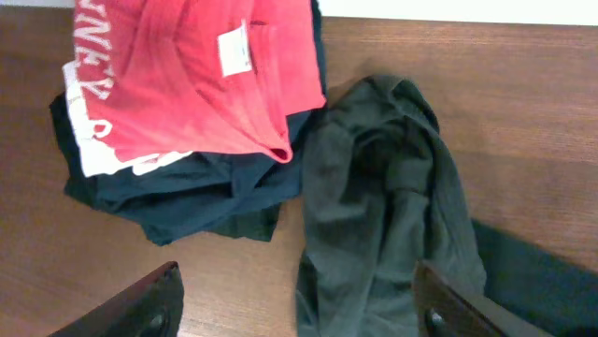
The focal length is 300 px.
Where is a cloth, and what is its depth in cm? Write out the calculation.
Position in the image: (387, 218)
Edges: (304, 206), (465, 206)
Apparent size = 465 - 304 = 161 px
Actual size ≈ 16.0 cm
Distance = focal length × actual size / apparent size = 300 × 16.0 / 161 = 29.8 cm
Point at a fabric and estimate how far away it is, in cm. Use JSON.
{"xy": [222, 191], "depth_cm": 29.5}
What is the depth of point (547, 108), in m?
0.321
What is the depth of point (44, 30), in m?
0.433
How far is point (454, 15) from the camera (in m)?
0.338
